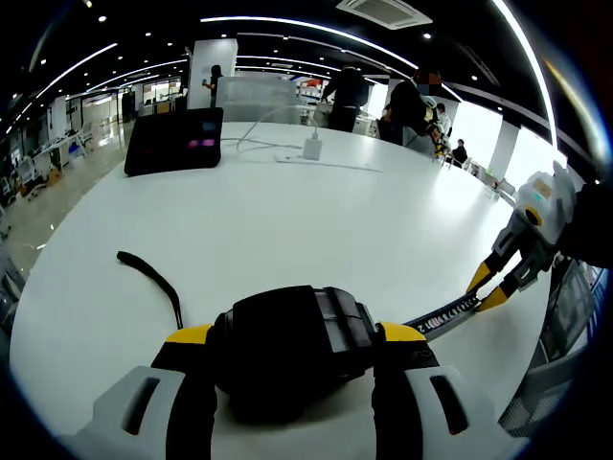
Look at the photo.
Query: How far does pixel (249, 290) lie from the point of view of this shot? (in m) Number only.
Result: 0.175
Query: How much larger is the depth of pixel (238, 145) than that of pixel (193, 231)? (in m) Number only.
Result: 0.294
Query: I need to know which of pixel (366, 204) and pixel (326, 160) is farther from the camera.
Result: pixel (326, 160)
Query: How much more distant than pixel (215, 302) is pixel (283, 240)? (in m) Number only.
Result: 0.082
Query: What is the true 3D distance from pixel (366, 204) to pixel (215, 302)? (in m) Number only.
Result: 0.292
